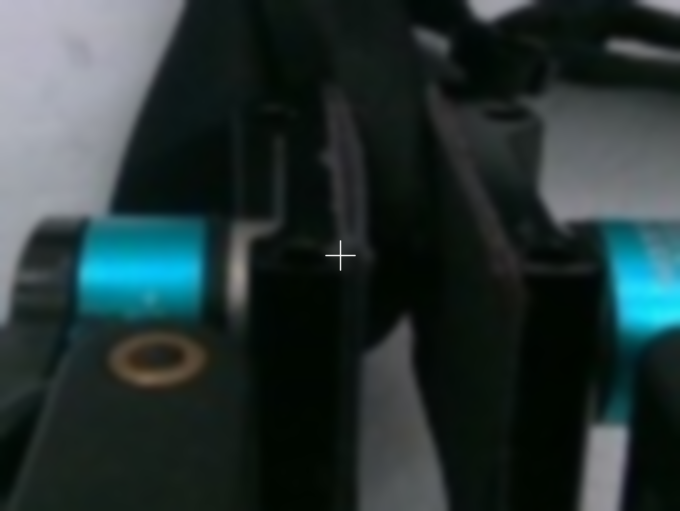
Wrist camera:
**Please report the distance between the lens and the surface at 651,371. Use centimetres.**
~7.1 centimeters

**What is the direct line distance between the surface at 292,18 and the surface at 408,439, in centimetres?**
~4.1 centimeters

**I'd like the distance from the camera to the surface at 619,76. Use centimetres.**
~12.0 centimeters

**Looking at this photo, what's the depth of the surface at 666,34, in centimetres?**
~11.7 centimeters

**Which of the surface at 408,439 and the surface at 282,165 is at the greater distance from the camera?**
the surface at 408,439

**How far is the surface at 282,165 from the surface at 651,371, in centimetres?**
~2.9 centimeters

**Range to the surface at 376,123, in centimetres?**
~8.7 centimeters

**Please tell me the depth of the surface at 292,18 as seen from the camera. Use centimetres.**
~9.0 centimeters

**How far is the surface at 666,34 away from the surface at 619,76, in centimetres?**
~0.6 centimeters

